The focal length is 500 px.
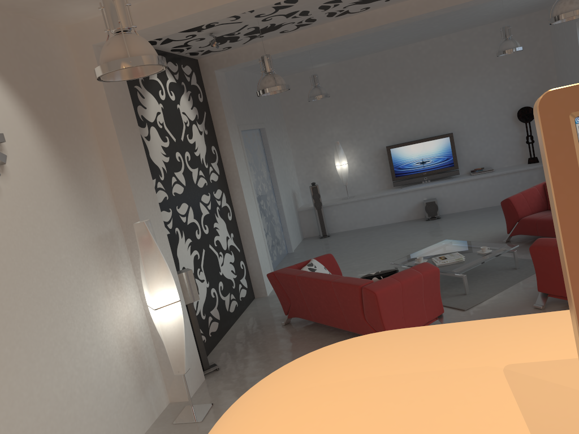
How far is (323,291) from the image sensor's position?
5105 mm

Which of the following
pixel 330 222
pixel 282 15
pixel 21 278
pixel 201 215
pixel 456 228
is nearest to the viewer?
pixel 21 278

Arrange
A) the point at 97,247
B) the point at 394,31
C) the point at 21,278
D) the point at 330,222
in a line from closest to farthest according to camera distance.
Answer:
the point at 21,278 < the point at 97,247 < the point at 394,31 < the point at 330,222

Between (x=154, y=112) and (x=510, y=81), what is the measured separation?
756 cm

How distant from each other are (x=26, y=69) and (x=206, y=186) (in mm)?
2967

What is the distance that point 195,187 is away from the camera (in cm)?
612

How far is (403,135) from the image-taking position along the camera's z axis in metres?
10.6

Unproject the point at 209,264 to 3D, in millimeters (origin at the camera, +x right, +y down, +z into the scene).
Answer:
(-979, 584, 6133)

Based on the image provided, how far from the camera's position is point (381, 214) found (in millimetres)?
10481

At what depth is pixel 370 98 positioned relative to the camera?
419 inches

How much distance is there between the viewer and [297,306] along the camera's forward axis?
568cm

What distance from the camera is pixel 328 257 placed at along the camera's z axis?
6211mm

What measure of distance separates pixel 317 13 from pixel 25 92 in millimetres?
3398

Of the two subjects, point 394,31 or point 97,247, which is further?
point 394,31

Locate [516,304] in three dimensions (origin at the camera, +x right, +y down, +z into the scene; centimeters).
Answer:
(236, 92, 522)

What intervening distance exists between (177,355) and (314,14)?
4.03 m

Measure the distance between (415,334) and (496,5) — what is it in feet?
27.4

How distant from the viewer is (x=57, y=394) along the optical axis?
3.46m

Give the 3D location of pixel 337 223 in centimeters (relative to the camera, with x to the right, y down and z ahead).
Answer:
(102, 14, 1074)

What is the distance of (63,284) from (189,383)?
1.71 m

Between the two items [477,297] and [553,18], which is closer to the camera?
[553,18]

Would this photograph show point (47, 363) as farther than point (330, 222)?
No

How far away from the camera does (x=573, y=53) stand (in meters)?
8.60
